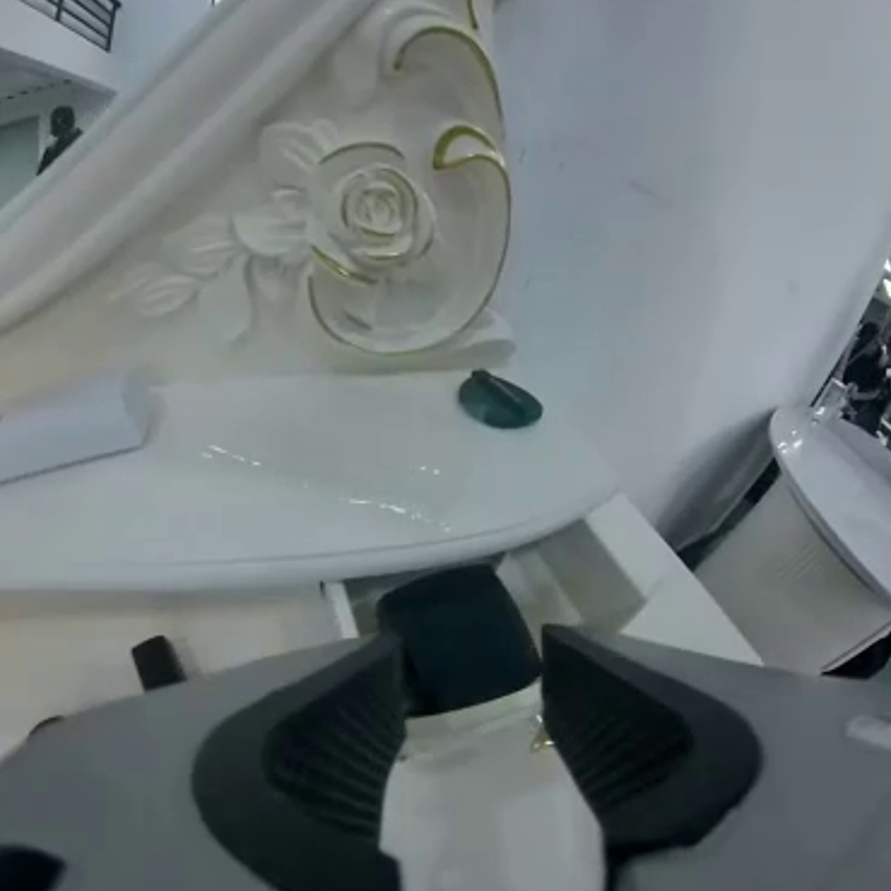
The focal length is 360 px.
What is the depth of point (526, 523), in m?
0.16
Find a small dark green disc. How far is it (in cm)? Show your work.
Location: (502, 400)
Endpoints: (460, 385), (536, 422)
Span in the image = √((536 - 460)² + (422 - 385)²) = 85 px
Physical span ≈ 5.3 cm
Depth = focal length × physical span / span in the image = 360 × 5.3 / 85 = 22.4 cm
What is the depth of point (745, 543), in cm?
66.5
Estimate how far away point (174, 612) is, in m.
0.17
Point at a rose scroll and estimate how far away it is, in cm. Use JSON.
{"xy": [379, 213], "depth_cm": 15.0}
